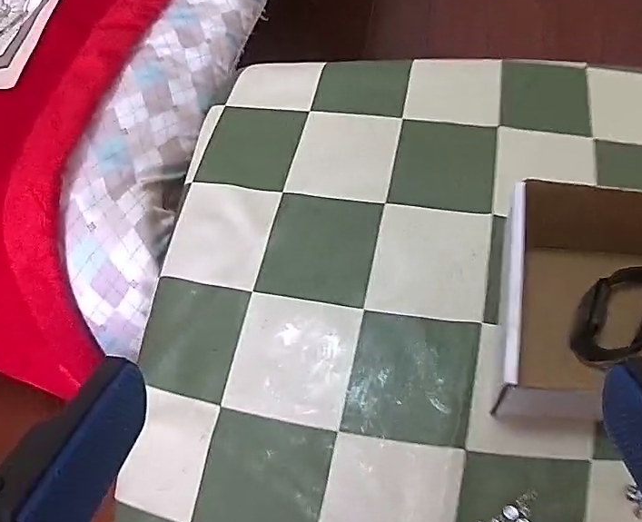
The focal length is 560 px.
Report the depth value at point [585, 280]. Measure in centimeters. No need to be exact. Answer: Approximately 32 cm.
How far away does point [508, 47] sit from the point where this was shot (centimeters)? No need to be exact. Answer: Approximately 99 cm.
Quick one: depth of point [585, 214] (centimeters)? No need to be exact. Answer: Approximately 30 cm.
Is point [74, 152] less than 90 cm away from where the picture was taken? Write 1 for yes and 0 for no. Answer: 1
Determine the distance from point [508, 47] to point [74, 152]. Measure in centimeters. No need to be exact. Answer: Approximately 89 cm.
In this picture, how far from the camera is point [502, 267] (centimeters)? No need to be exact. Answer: Approximately 34 cm.
